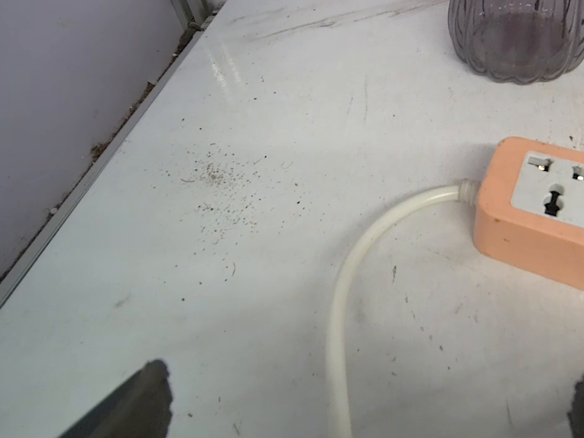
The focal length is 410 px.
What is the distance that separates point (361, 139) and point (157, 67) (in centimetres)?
28.1

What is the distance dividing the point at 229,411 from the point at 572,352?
0.141 m

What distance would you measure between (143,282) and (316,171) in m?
0.106

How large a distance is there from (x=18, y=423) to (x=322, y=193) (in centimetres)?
16.3

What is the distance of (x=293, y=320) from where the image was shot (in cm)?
20.4

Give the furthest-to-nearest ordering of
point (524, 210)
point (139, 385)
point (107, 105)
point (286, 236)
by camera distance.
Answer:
point (107, 105) → point (286, 236) → point (524, 210) → point (139, 385)

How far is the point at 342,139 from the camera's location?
0.262m

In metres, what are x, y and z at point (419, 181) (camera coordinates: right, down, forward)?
(0.072, -0.020, 0.226)

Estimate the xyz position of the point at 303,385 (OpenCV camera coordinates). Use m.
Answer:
(0.007, 0.063, 0.186)

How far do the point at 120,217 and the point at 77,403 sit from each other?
98 mm

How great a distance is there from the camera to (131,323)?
0.230 m

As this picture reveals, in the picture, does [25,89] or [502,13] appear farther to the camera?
[25,89]

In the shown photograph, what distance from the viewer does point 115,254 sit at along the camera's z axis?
0.856ft

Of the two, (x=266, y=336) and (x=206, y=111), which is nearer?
(x=266, y=336)

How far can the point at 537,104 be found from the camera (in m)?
0.232

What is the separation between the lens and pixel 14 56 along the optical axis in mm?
323

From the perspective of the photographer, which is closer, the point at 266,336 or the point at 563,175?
the point at 563,175

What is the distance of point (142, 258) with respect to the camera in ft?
0.829

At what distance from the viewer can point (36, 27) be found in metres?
0.334

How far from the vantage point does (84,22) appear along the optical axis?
1.215 ft

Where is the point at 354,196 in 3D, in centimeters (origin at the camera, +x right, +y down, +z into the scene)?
(3.6, -1.3, 23.4)

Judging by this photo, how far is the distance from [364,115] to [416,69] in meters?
0.056

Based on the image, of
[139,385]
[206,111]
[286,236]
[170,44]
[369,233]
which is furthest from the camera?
[170,44]
